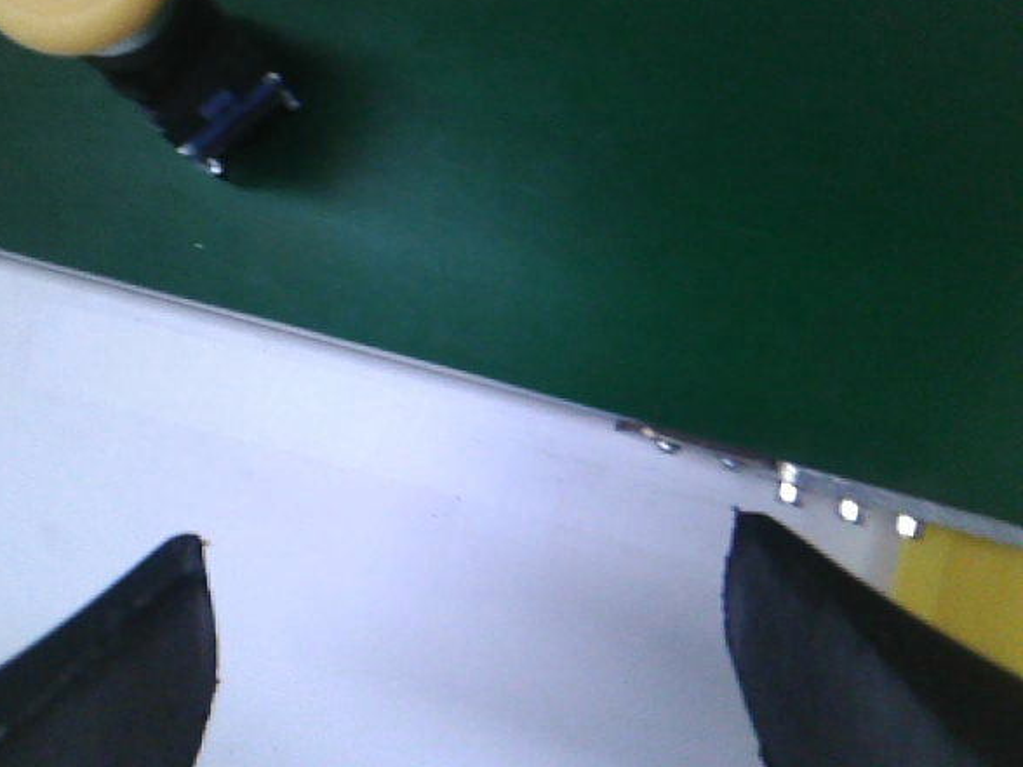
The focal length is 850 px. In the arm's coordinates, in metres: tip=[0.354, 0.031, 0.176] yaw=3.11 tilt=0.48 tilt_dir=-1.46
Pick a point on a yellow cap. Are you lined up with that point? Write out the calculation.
Yellow cap: pixel (61, 7)
Spot straight below the gripper: (515, 512)
Error right in the picture ≈ -0.071 m
Error up in the picture ≈ 0.095 m
Picture right, in the arm's axes = (cos(yaw), sin(yaw)) = (cos(3.11), sin(3.11)) = (-1.000, 0.032)
Picture up, in the arm's axes = (-sin(yaw), cos(yaw)) = (-0.032, -1.000)
Move = error right × picture right + error up × picture up = -0.071 × (-1.000, 0.032) + 0.095 × (-0.032, -1.000) = (0.068, -0.097) m
Goal = tip + move = (0.354, 0.031) + (0.068, -0.097) = (0.422, -0.066) m
Length of the move = √(0.068² + (-0.097)²) = 0.118 m
Lined up (within 0.02 m)? 0.118 ≥ 0.02, so no
